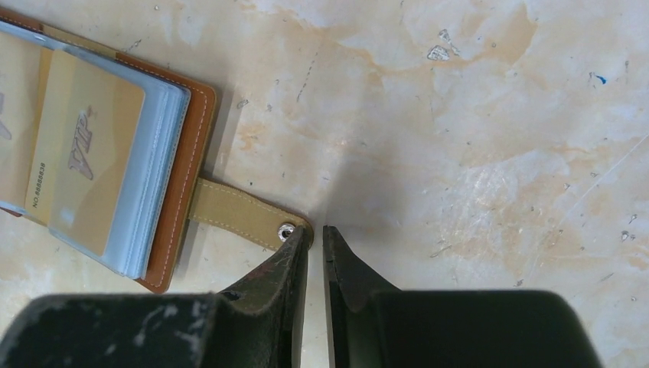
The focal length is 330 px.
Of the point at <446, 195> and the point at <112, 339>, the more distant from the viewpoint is the point at <446, 195>.
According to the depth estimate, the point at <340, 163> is 14.5 centimetres from the camera.
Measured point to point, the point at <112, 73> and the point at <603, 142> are 20.2 centimetres apart.
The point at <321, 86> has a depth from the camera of 14.1 centimetres.
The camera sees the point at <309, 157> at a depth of 14.8 centimetres.
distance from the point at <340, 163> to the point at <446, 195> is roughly 4.7 centimetres
